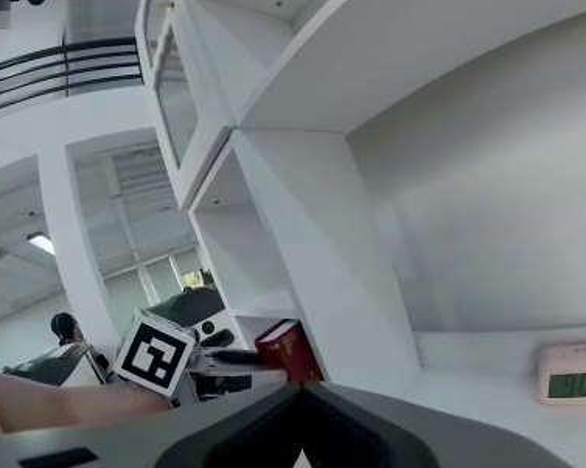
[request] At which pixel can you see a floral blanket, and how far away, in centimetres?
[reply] I can't tell, because I don't see any floral blanket.
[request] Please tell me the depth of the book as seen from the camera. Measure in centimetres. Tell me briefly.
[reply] 27.5 centimeters, roughly.
